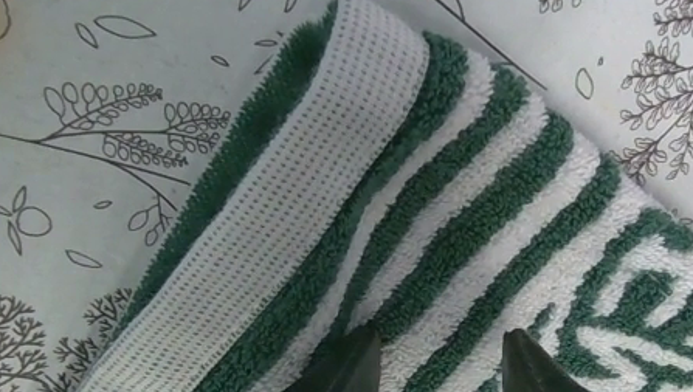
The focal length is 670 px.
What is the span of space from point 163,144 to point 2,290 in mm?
41

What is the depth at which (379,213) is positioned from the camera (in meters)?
0.135

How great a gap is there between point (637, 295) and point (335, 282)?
7.5cm

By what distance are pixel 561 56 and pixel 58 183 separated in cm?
10.3

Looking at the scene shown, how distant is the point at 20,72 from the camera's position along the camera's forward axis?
0.407 ft

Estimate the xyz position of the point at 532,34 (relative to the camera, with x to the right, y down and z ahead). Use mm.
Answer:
(39, -34, 139)

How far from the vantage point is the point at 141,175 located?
0.436ft

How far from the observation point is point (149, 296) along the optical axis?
131mm

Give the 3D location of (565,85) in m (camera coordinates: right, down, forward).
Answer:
(0.048, -0.024, 0.144)

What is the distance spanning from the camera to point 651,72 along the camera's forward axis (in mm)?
146

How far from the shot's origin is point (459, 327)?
0.150 metres

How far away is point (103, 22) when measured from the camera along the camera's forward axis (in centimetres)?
12.4

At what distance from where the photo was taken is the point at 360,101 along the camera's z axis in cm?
12.1

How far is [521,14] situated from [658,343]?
0.090 m

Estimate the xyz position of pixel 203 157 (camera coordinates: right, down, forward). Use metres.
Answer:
(-0.026, -0.007, 0.134)

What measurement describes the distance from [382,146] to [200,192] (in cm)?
3.5

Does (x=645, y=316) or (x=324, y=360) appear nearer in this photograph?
(x=324, y=360)

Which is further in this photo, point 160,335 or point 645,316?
point 645,316

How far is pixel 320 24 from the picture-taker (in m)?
0.125

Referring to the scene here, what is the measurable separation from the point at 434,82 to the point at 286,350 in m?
0.060
